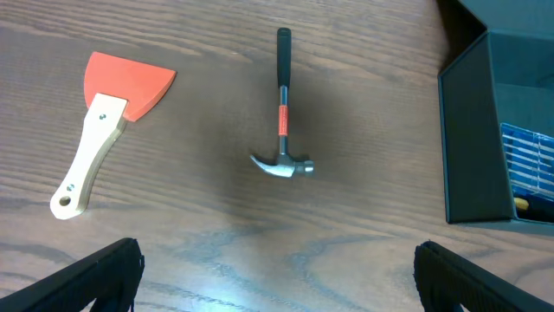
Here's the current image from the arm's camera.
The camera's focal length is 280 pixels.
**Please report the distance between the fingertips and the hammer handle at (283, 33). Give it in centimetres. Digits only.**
30.5

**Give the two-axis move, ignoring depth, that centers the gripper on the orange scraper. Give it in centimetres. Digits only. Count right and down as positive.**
-16.6, -0.8

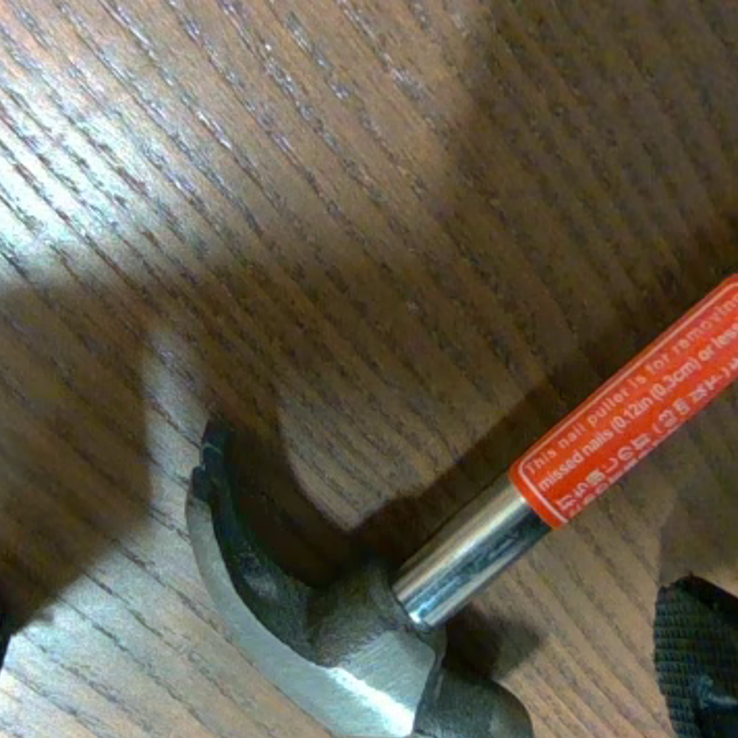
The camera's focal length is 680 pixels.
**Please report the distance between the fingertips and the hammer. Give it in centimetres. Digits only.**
0.9

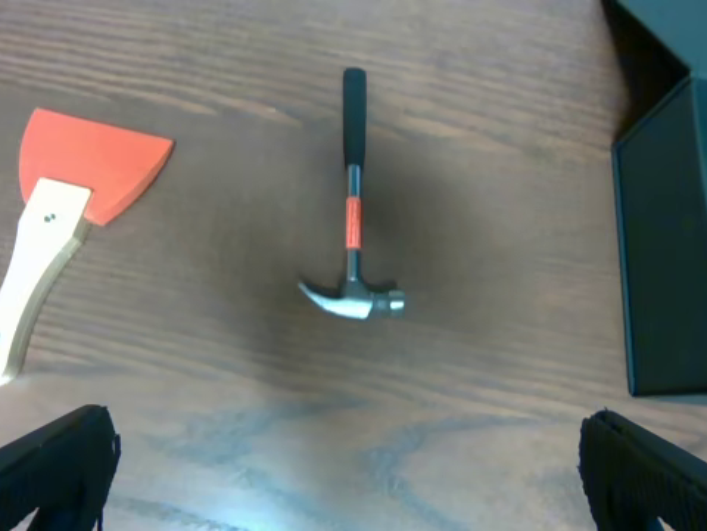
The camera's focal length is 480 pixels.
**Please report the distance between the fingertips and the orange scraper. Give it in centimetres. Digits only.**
29.0

